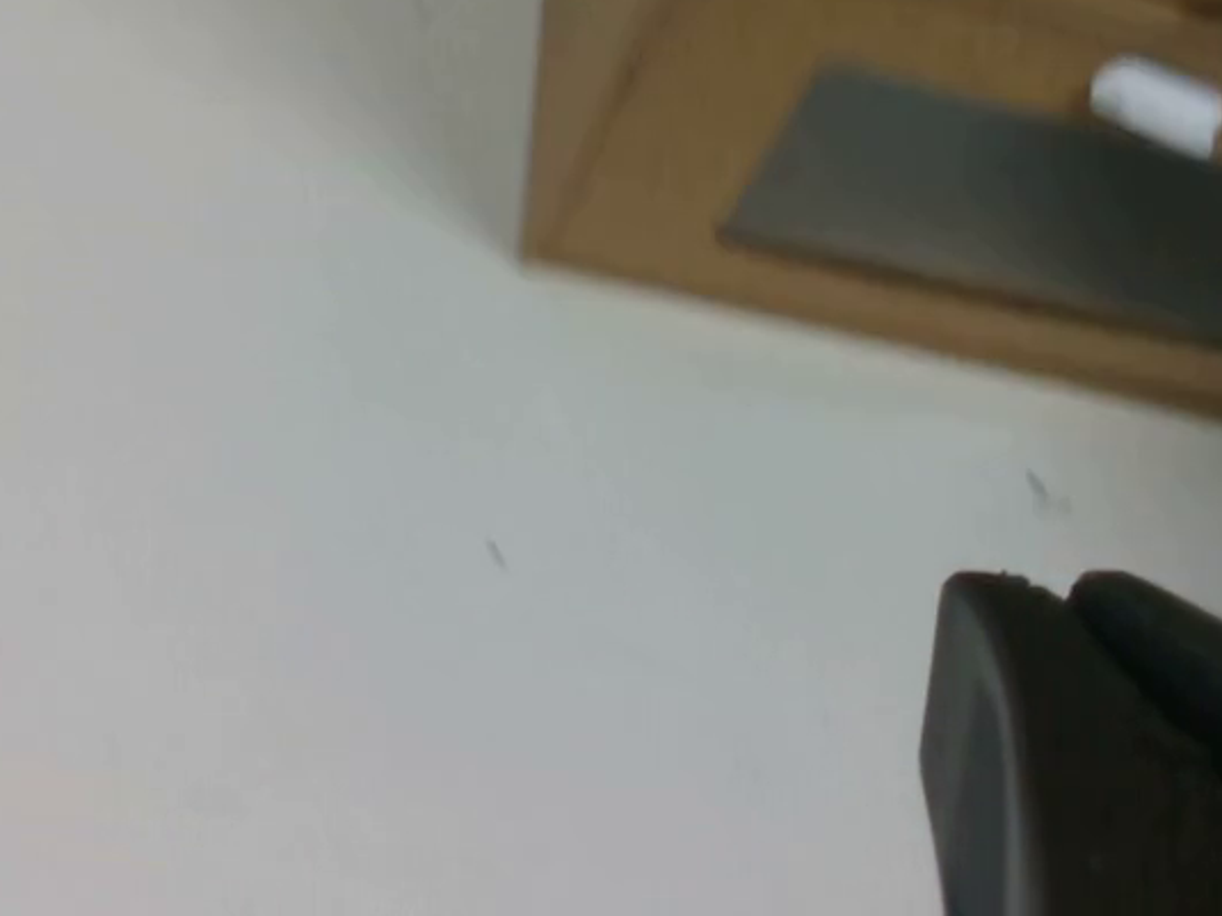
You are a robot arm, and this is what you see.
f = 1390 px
the small white oval plastic handle at x=1159, y=103 physical width: 0.7 inches
viewer distance to the small white oval plastic handle at x=1159, y=103: 13.8 inches
